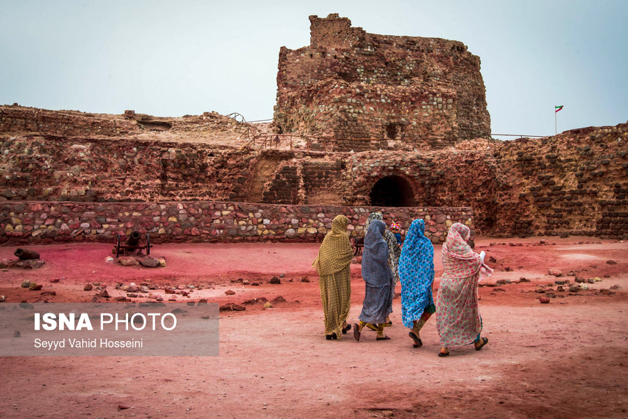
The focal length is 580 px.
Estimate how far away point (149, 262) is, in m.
11.266
